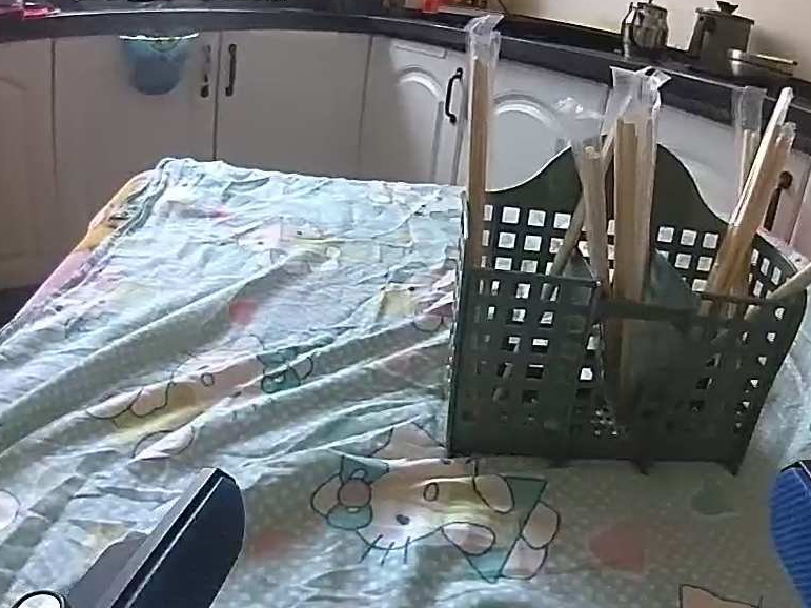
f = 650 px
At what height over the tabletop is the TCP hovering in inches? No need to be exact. 5 in
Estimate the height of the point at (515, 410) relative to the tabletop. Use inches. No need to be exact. 1 in
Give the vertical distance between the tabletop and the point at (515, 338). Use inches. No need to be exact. 3 in
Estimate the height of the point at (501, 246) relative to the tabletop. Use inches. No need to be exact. 3 in
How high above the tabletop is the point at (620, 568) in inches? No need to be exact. 0 in
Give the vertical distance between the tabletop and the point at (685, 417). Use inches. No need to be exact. 1 in
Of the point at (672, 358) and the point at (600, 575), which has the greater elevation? the point at (672, 358)
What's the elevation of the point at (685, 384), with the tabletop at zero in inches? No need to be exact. 2 in
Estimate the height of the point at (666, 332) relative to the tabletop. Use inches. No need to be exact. 3 in
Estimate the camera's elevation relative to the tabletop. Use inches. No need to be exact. 9 in
